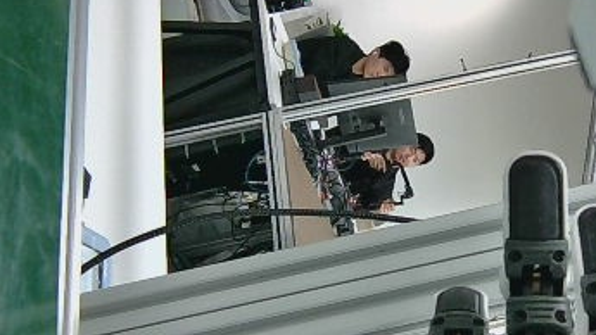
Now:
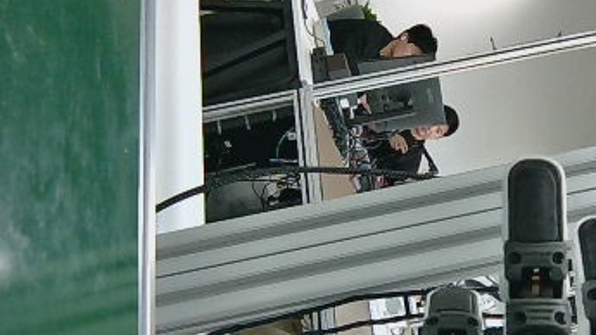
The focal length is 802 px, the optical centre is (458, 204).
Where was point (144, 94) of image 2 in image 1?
[74, 151]
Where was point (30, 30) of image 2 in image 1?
out of view
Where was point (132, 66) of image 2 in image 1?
[60, 122]
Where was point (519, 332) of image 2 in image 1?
on the gripper
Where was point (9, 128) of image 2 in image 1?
out of view
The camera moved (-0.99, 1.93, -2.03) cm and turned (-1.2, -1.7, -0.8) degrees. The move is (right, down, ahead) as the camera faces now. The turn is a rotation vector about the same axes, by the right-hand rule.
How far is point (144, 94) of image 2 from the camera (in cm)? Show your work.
In image 1: (74, 151)
Lens distortion: small
Without the rotation = (74, 151) rotated by (1.2, 1.7, 0.8) degrees = (103, 130)
Shift in x = 103 - 144 = -41 px
Pixels from centre = 103 - 458 = -355 px
Depth = (focal length * move right - pixels from centre * move ahead) / shift = (802 * (-0.99) - (-355) * (-2.03)) / (-41) = (-793.98 - 720.65) / (-41) = -1514.63 / (-41) = 36.9 cm
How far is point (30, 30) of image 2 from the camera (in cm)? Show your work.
In image 1: out of view, so can't triangulate
Depth ~ 27.5 cm
